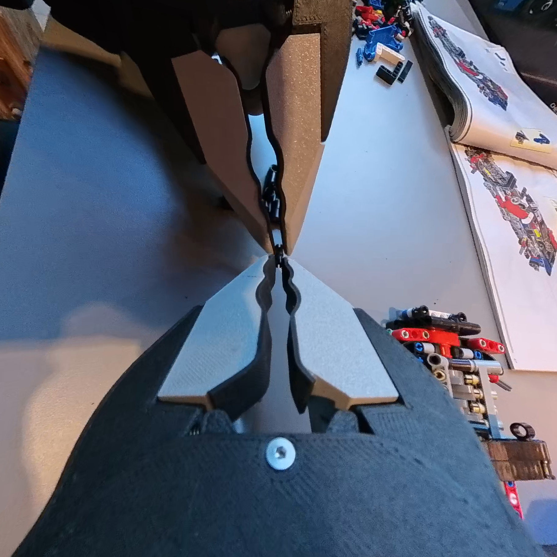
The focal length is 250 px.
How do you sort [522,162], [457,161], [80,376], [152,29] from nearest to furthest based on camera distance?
1. [152,29]
2. [80,376]
3. [457,161]
4. [522,162]

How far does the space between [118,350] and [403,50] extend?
467 millimetres

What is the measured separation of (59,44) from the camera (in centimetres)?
18.6

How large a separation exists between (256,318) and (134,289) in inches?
3.68

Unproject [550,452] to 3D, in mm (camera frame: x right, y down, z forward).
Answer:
(207, 134, 185)

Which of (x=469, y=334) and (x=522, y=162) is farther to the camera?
(x=522, y=162)

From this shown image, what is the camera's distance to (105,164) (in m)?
0.165

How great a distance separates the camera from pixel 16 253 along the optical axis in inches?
5.26

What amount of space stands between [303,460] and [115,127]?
0.739 ft

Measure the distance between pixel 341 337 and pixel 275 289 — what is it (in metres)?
0.090

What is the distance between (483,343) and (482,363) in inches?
0.99

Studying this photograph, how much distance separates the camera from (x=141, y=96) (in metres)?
0.192

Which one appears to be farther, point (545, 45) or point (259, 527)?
point (545, 45)

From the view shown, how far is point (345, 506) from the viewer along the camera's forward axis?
0.042m

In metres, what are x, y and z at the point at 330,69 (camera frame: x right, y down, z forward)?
(0.023, -0.092, 0.112)

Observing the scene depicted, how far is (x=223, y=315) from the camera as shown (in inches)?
3.60

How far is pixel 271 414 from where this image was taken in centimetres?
14.1

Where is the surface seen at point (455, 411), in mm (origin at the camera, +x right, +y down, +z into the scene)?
(44, 33, 61)

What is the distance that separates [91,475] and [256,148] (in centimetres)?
21.6

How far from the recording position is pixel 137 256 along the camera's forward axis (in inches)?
5.94

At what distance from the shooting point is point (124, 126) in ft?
0.587

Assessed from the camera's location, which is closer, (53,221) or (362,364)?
(362,364)

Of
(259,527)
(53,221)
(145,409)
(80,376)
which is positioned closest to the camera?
(259,527)
